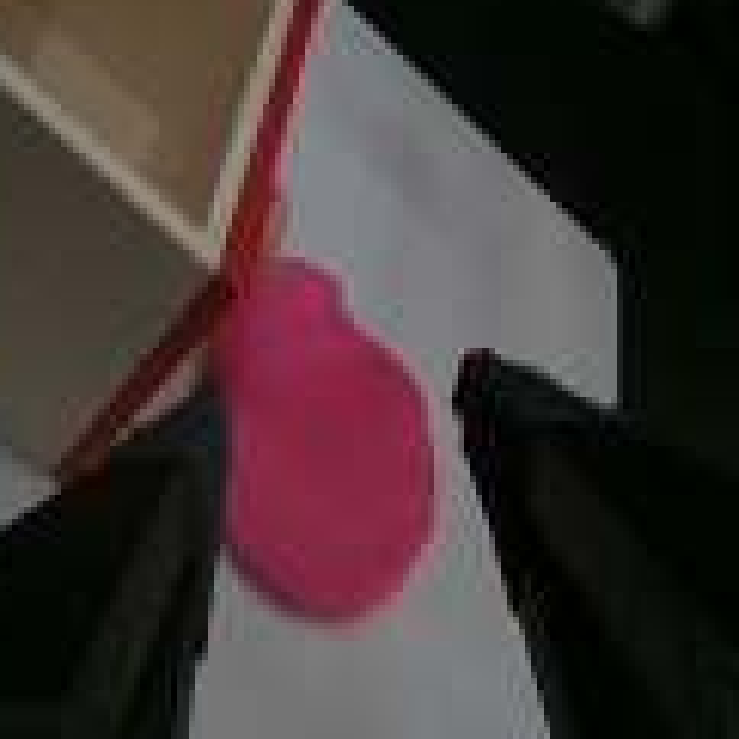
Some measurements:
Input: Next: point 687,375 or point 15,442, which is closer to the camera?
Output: point 15,442
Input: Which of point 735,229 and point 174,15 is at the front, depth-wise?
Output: point 174,15
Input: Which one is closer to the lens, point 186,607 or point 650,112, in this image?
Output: point 186,607
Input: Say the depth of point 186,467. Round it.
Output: 11 centimetres
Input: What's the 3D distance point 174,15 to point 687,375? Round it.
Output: 33 centimetres
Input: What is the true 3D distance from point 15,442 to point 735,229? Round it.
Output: 50 centimetres
